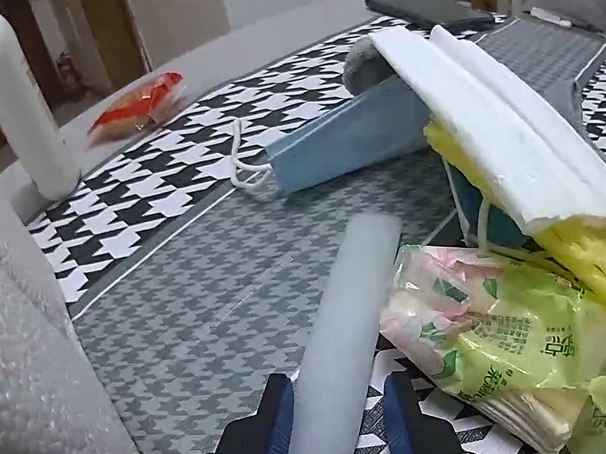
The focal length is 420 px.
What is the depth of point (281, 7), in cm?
122.0
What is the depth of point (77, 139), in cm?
31.0
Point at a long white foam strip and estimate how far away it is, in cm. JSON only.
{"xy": [526, 102], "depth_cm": 13.6}
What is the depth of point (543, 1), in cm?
114.9
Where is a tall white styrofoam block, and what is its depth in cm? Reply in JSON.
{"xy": [339, 355], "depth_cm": 13.1}
